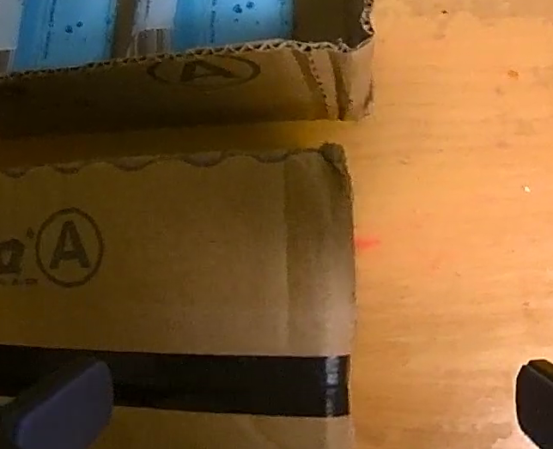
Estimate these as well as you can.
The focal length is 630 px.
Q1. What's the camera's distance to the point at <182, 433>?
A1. 16.7 centimeters.

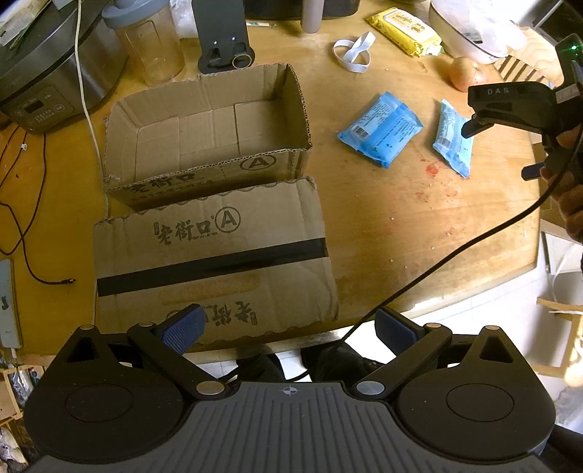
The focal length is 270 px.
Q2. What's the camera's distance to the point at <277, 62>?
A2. 34.5 centimeters.

